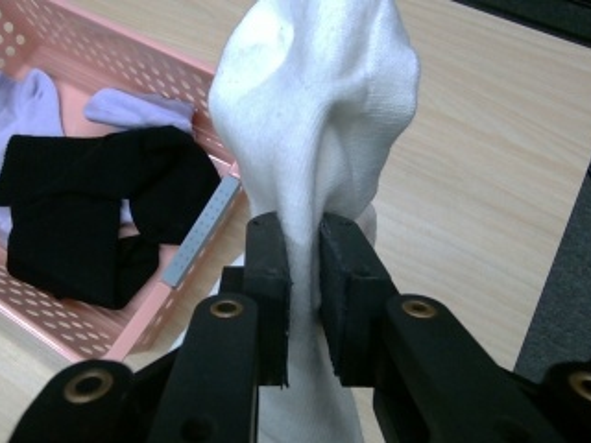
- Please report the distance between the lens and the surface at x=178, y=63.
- ~29 centimetres.
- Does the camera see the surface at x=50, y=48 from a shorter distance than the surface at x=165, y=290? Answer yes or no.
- No.
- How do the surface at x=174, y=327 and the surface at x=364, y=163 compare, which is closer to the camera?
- The surface at x=364, y=163.
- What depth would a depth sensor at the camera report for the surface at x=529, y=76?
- ~38 centimetres.
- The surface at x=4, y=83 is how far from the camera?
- ~35 centimetres.
